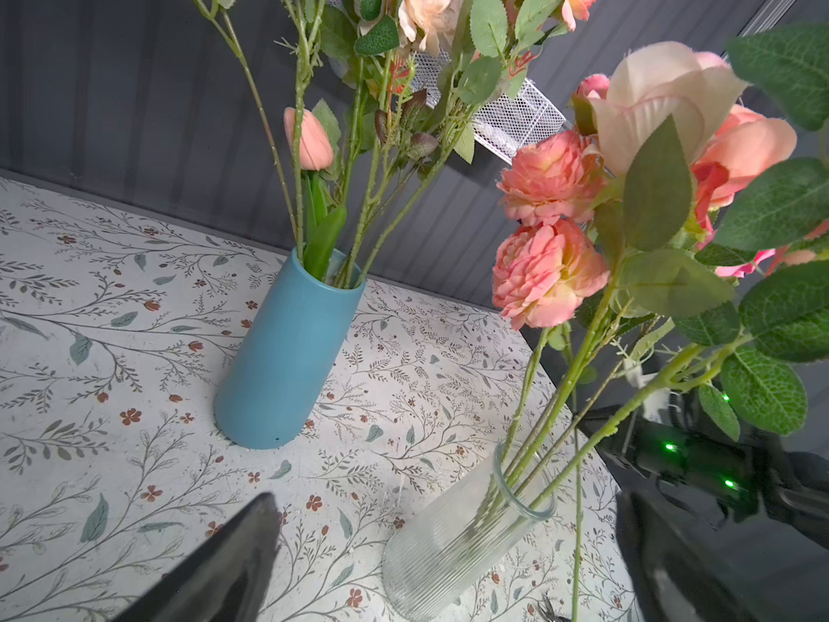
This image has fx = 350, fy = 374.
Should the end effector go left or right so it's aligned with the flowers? Right
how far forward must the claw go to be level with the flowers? Approximately 0.139 metres
